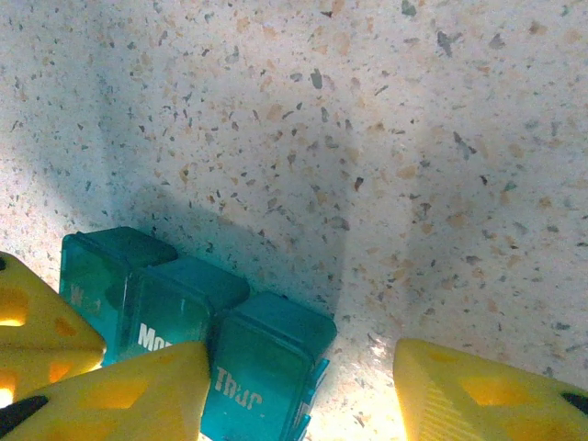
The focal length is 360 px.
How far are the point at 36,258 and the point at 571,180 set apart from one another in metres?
0.191

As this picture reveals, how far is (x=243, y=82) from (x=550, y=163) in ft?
0.262

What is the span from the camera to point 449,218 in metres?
0.086

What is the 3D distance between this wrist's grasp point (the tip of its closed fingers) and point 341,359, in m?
0.016

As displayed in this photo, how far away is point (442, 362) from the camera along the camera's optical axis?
3.01 inches

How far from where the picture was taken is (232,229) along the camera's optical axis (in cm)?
11.2

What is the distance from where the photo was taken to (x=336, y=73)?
9.2cm

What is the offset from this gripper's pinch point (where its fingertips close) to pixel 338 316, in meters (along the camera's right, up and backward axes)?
(0.011, 0.008, -0.009)

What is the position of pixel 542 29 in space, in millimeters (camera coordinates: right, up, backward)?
(51, 40, -74)

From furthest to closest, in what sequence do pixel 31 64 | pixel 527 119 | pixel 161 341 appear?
pixel 31 64 > pixel 161 341 > pixel 527 119

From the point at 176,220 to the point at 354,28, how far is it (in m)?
0.079

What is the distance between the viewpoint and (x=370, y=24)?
3.43 inches

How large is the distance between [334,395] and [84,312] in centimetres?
8.1

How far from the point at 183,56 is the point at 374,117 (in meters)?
0.063

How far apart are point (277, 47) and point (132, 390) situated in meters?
0.090

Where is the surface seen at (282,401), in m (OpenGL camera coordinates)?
(-0.003, -0.043, -0.086)

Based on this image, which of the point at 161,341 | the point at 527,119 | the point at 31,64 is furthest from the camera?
the point at 31,64

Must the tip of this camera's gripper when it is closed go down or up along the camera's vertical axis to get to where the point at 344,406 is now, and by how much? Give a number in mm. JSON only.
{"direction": "down", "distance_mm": 19}

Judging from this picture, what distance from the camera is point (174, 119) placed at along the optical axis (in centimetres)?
11.5

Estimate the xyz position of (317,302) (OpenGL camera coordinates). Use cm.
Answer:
(0.6, -2.3, -10.4)

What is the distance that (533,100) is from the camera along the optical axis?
0.076 metres

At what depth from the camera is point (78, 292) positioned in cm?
11.0

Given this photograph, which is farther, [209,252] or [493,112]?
[209,252]

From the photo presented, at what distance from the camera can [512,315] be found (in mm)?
84

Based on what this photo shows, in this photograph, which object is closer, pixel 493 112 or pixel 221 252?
pixel 493 112

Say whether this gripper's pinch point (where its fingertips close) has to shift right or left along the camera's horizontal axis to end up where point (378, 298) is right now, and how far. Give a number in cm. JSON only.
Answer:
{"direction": "right", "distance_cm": 2.1}

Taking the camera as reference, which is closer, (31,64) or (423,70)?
(423,70)
